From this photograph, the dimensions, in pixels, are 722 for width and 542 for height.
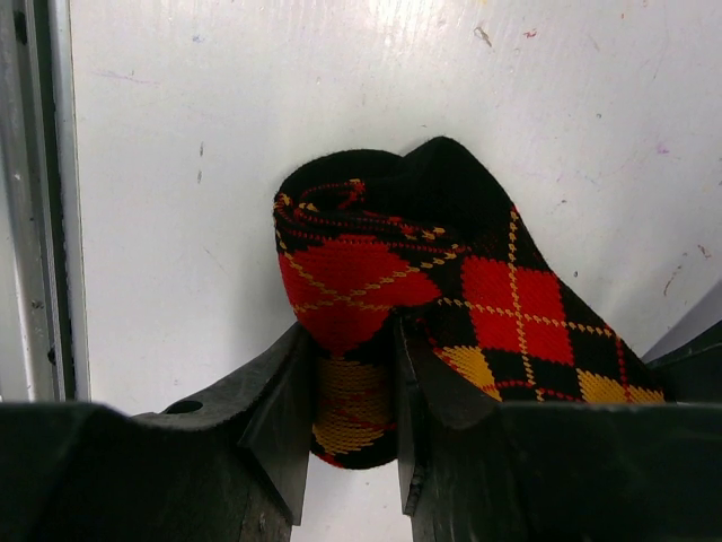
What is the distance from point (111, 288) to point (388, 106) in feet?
0.345

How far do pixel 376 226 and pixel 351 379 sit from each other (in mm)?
45

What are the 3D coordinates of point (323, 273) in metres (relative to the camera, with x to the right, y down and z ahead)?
(-0.012, 0.001, 0.115)

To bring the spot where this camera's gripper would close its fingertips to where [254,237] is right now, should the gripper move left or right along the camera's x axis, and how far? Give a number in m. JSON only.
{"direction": "left", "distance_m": 0.032}

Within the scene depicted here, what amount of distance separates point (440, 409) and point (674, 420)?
0.140ft

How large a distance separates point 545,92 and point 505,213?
4.0 centimetres

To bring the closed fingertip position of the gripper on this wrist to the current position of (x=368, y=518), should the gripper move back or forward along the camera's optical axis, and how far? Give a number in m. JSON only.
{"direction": "forward", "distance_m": 0.058}

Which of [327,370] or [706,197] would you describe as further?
[706,197]

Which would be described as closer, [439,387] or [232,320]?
[439,387]

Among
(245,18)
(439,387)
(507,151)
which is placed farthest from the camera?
(507,151)

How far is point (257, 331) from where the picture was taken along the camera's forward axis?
0.514 feet

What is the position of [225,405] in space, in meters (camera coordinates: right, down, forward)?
(-0.025, 0.024, 0.076)

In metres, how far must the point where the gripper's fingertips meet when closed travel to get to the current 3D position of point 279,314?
0.027

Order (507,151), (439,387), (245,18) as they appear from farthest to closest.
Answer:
(507,151)
(245,18)
(439,387)

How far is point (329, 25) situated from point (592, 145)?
93 mm

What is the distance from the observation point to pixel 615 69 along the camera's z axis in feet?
0.455

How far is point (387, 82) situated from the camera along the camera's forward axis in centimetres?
13.0

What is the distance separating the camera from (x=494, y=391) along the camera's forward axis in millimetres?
158

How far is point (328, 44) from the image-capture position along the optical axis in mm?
123

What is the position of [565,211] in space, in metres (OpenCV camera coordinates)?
(0.069, -0.020, 0.157)

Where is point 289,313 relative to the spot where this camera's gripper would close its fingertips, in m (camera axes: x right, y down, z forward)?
(-0.023, -0.003, 0.007)

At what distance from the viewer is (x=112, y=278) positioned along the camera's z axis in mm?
141

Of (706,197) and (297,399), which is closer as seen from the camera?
(297,399)

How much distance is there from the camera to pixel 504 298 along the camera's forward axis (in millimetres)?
152

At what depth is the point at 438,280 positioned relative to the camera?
0.411 ft

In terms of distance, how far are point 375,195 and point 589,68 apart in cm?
7.9

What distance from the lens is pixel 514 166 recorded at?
147mm
